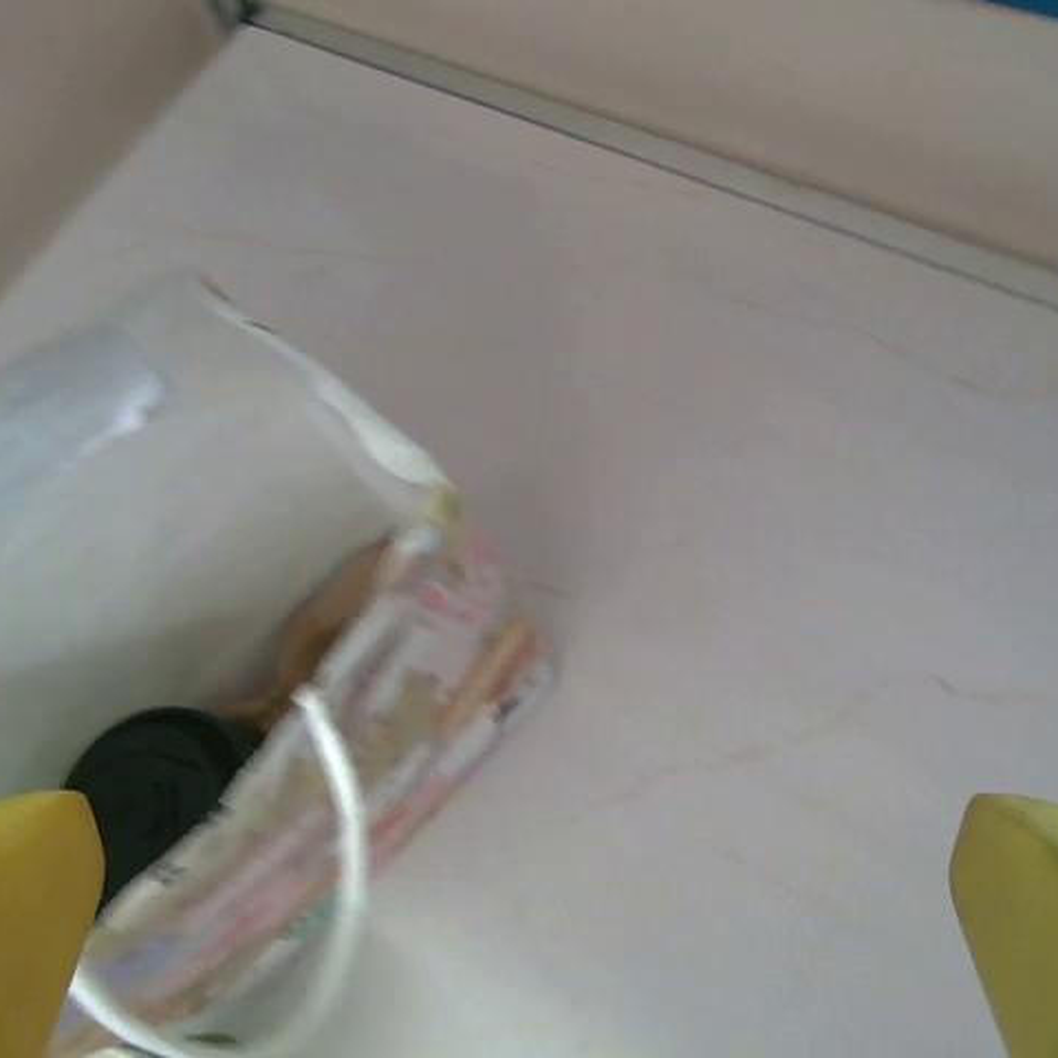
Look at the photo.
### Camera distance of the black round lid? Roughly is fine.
It's 34 centimetres away.

